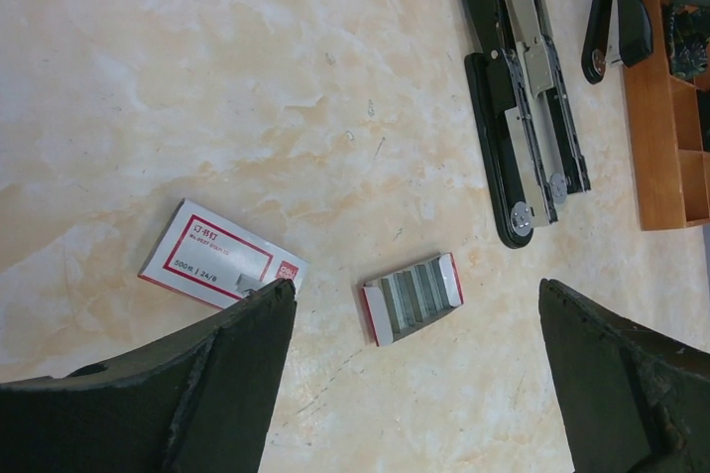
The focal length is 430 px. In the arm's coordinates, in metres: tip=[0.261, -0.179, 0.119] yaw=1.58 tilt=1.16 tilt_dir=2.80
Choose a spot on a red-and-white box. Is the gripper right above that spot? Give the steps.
Red-and-white box: at (212, 262)
Going straight down, the gripper lands at: (294, 296)
Offset right in the image ≈ -0.047 m
Offset up in the image ≈ 0.014 m
Image right, in the arm's axes = (cos(yaw), sin(yaw)) = (cos(1.58), sin(1.58)) = (-0.009, 1.000)
Image up, in the arm's axes = (-sin(yaw), cos(yaw)) = (-1.000, -0.009)
Move = offset right * image right + offset up * image up = -0.047 * (-0.009, 1.000) + 0.014 * (-1.000, -0.009) = (-0.014, -0.047) m
Goal = tip + move = (0.261, -0.179) + (-0.014, -0.047) = (0.247, -0.226) m
Length of the move = sqrt((-0.014)^2 + (-0.047)^2) = 0.049 m
Lined up (within 0.02 m)? 0.049 >= 0.02, so no
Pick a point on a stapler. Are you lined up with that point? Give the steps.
Stapler: at (536, 171)
Going straight down, the gripper lands at: (294, 296)
Offset right in the image ≈ 0.177 m
Offset up in the image ≈ 0.099 m
Image right, in the arm's axes = (cos(yaw), sin(yaw)) = (cos(1.58), sin(1.58)) = (-0.009, 1.000)
Image up, in the arm's axes = (-sin(yaw), cos(yaw)) = (-1.000, -0.009)
Move = offset right * image right + offset up * image up = 0.177 * (-0.009, 1.000) + 0.099 * (-1.000, -0.009) = (-0.101, 0.176) m
Goal = tip + move = (0.261, -0.179) + (-0.101, 0.176) = (0.160, -0.003) m
Length of the move = sqrt((-0.101)^2 + 0.176^2) = 0.203 m
Lined up (within 0.02 m)? 0.203 >= 0.02, so no
